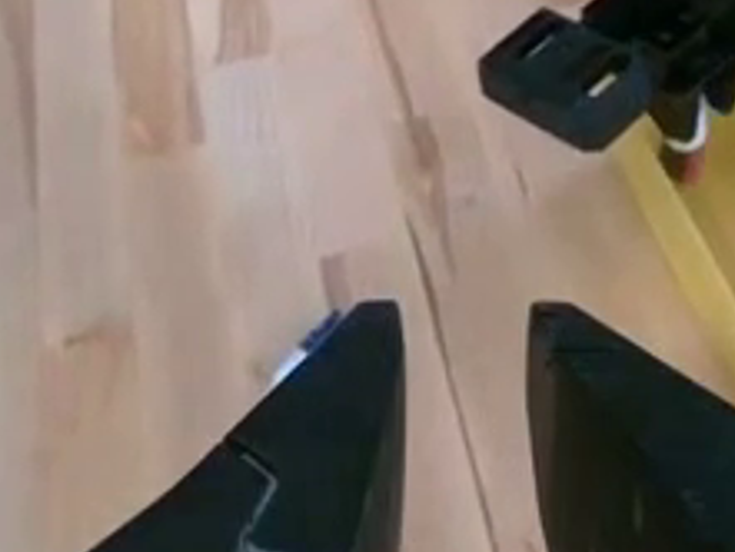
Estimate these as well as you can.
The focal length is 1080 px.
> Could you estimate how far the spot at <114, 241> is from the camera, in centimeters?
52.0 cm.
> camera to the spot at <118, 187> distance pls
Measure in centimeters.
53.5 cm.
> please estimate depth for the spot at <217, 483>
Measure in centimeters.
7.1 cm.
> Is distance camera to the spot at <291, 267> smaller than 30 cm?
No.
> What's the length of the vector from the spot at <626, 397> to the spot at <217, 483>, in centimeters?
3.4 cm.
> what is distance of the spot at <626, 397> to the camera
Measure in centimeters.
8.6 cm.
